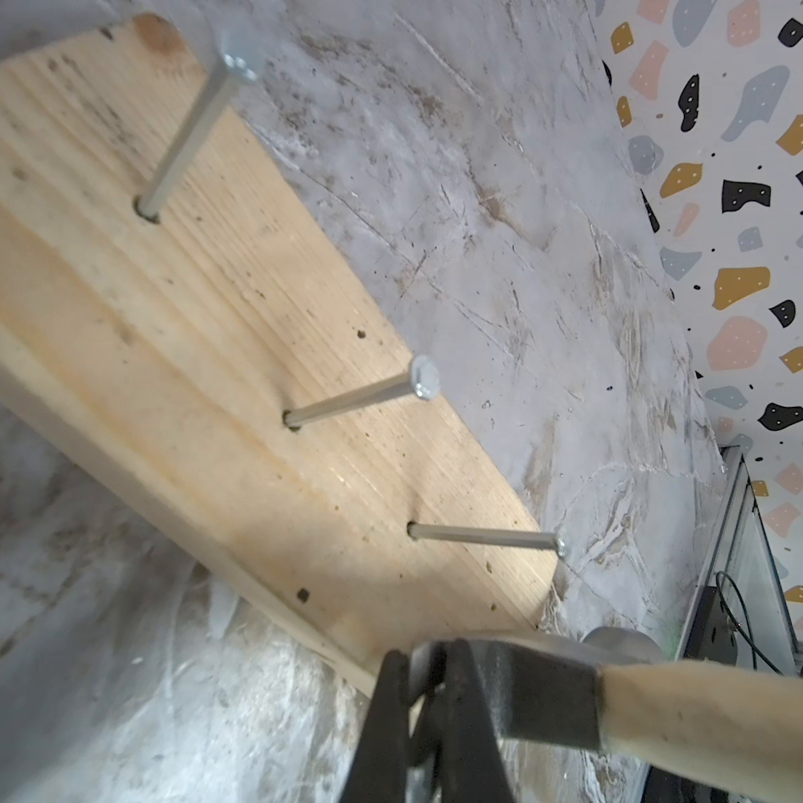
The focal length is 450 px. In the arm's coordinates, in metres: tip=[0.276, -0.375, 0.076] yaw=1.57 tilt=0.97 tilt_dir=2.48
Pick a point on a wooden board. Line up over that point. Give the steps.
Wooden board: pixel (187, 348)
Spot straight below the gripper: (345, 654)
Error right in the picture ≈ -0.044 m
Error up in the picture ≈ 0.063 m
Picture right, in the arm's axes = (cos(yaw), sin(yaw)) = (cos(1.57), sin(1.57)) = (0.001, 1.000)
Picture up, in the arm's axes = (-sin(yaw), cos(yaw)) = (-1.000, 0.001)
Move = error right × picture right + error up × picture up = -0.044 × (0.001, 1.000) + 0.063 × (-1.000, 0.001) = (-0.063, -0.044) m
New position = tip + move = (0.276, -0.375) + (-0.063, -0.044) = (0.213, -0.419) m
Length of the move = √((-0.063)² + (-0.044)²) = 0.077 m
Already lined up (within 0.02 m)? 0.077 ≥ 0.02, so no
